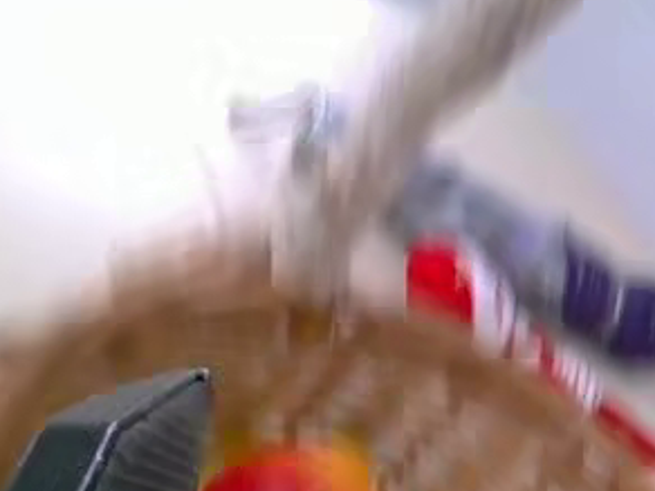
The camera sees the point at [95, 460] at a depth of 71 mm.
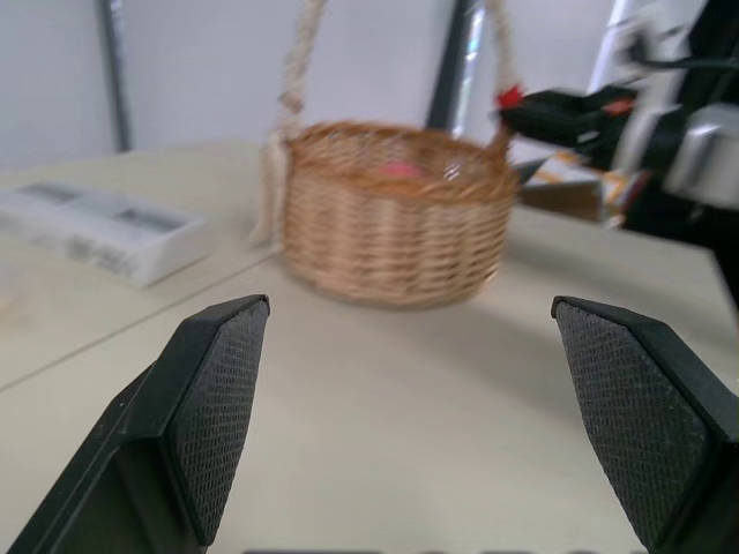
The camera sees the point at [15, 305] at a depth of 298 mm.
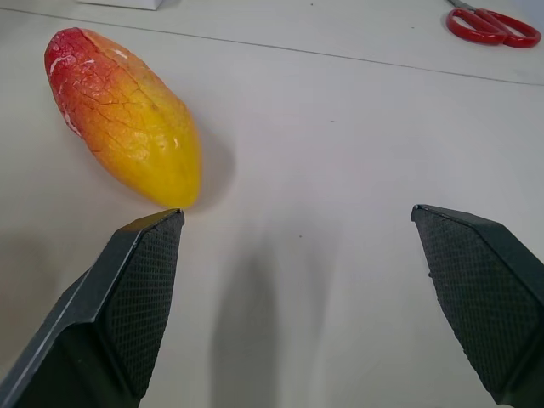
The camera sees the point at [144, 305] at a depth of 70 mm.
